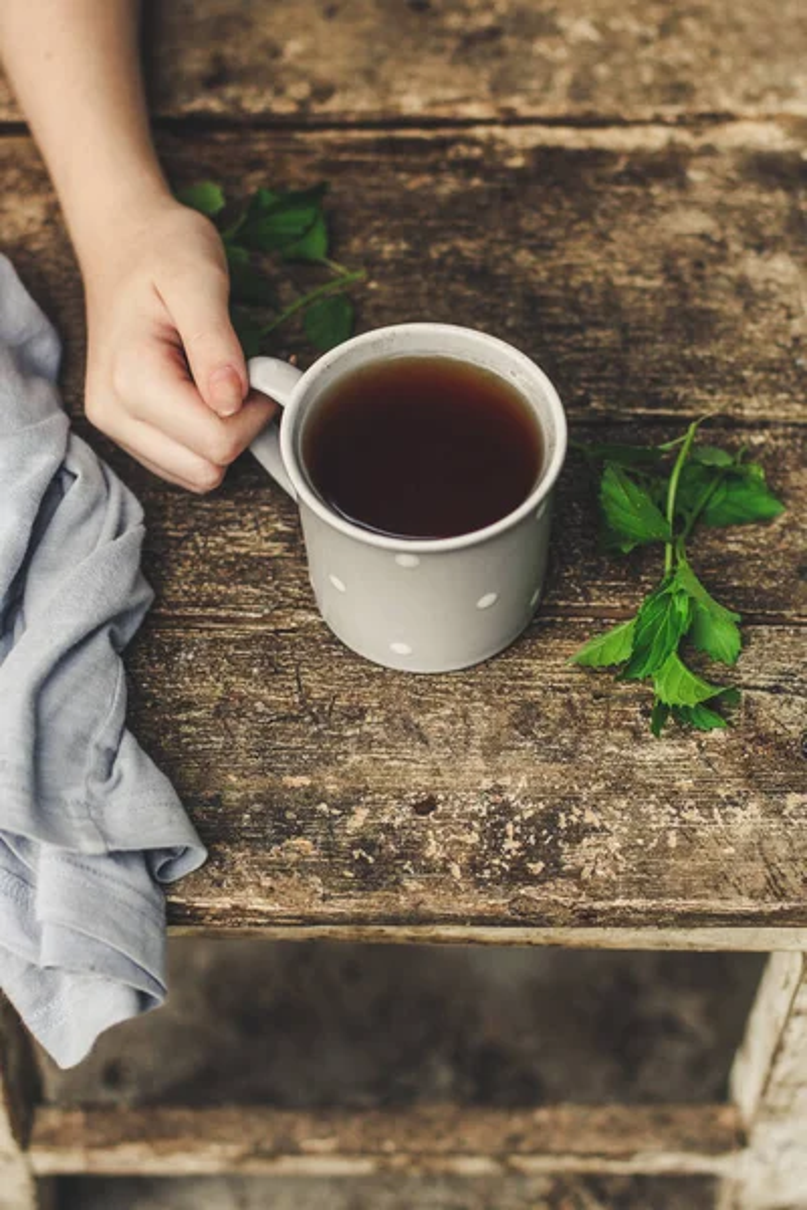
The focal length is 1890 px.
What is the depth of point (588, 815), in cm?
58.1
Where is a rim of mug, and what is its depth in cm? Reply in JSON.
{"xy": [422, 543], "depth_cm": 53.7}
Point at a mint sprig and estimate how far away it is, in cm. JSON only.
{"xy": [680, 593], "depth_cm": 59.2}
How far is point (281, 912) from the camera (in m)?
0.572
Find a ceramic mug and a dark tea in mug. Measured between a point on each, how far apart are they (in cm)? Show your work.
Ceramic mug: pixel (418, 573), depth ≈ 54.9 cm
Dark tea in mug: pixel (422, 448), depth ≈ 58.7 cm
Offset across the image ≈ 4.0 cm
Depth offset = 58.7 - 54.9 = 3.8 cm
Distance = sqrt(offset across the image^2 + depth offset^2) = sqrt(4.0^2 + 3.8^2) = 5.5 cm
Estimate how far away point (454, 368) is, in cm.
59.1
